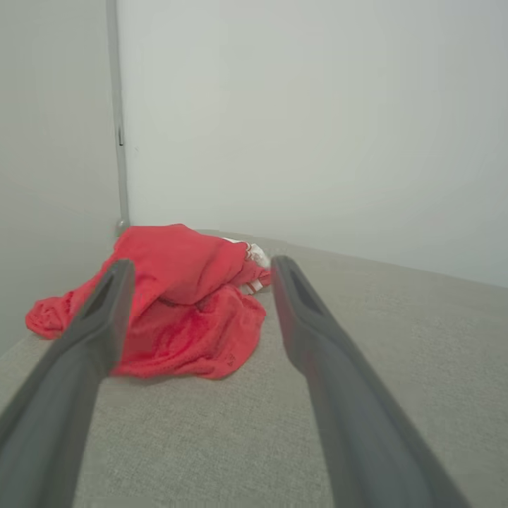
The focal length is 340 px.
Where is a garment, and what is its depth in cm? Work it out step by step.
Position in the image: (185, 310)
Opposite edges: (137, 377), (157, 226)
Size in pixels = √((157 − 137)² + (377 − 226)²) = 152 px
Actual size ≈ 13.9 cm
Distance from the camera = focal length × actual size ÷ size in pixels = 340 × 13.9 ÷ 152 = 31.1 cm
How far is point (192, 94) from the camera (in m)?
0.744
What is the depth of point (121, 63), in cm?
78.2
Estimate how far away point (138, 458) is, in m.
0.238
